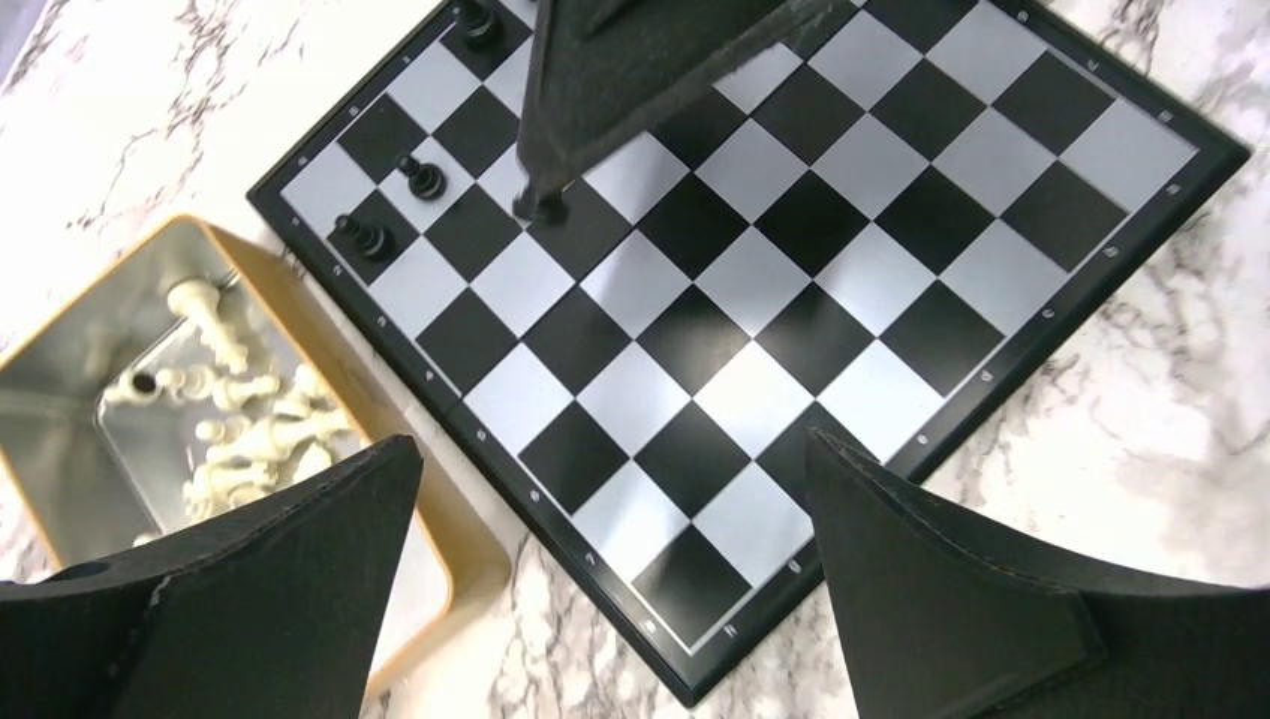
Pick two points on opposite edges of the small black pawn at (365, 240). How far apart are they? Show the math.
Real size ≈ 2.4 cm
Edges: (335, 228), (391, 250)
Apparent size = √((391 - 335)² + (250 - 228)²) = 60 px
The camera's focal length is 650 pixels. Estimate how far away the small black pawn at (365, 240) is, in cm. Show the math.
Depth = focal length × real size / apparent size = 650 × 2.4 / 60 = 26.0 cm
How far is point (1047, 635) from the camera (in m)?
0.06
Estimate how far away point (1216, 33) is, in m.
0.25
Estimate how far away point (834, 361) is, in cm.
23.6
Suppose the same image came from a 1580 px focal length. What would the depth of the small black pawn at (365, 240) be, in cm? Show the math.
Depth = focal length × real size / apparent size = 1580 × 2.4 / 60 = 63.2 cm
